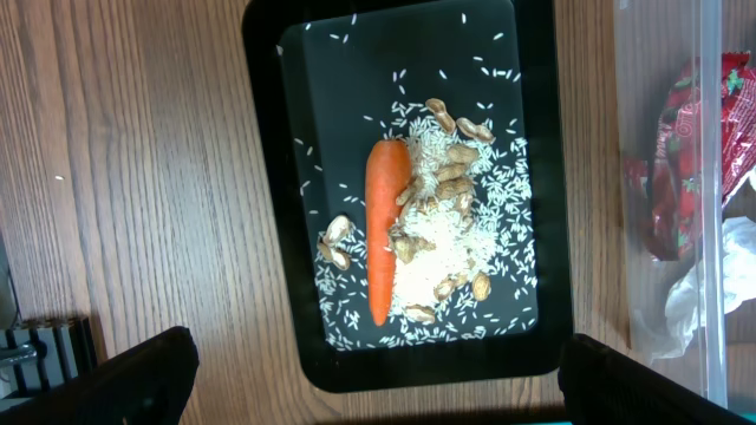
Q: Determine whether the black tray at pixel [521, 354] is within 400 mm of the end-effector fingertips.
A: Yep.
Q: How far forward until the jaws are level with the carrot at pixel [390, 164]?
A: 173 mm.
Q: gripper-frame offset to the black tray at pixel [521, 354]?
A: 110 mm right, 155 mm down, 147 mm forward.
